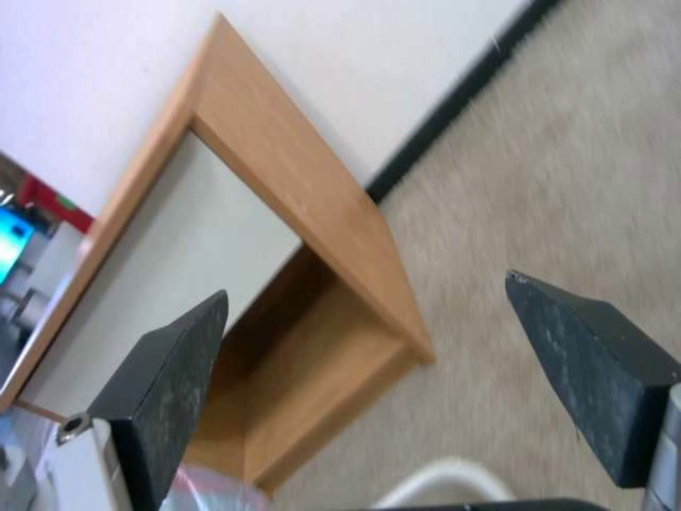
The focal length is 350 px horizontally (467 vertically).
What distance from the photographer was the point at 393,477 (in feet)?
1.713

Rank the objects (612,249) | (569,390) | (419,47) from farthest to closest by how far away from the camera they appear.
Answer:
(419,47) > (612,249) > (569,390)

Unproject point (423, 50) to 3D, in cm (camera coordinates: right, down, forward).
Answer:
(17.0, -31.6, 70.4)

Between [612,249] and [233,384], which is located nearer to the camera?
[612,249]

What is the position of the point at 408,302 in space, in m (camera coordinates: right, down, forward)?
(0.113, 0.058, 0.580)

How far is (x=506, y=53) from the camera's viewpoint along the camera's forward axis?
74.1cm

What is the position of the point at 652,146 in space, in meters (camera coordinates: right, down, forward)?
(0.425, -0.112, 0.465)

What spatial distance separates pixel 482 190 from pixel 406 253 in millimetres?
168

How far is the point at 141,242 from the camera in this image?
367 mm

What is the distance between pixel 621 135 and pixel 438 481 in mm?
460

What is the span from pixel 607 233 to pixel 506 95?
0.327m

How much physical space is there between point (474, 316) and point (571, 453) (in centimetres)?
19.0

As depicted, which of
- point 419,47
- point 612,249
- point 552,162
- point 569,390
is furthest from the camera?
point 419,47

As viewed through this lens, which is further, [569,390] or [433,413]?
[433,413]

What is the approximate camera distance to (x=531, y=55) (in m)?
0.693

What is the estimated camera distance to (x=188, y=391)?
9.6 cm

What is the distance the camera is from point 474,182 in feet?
2.156

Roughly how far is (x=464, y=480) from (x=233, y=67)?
0.525 meters

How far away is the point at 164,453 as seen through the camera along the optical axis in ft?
0.274

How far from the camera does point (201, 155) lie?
0.336m

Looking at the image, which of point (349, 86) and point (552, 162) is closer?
point (552, 162)

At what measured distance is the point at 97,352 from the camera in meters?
0.427

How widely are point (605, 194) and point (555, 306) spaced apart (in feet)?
1.645
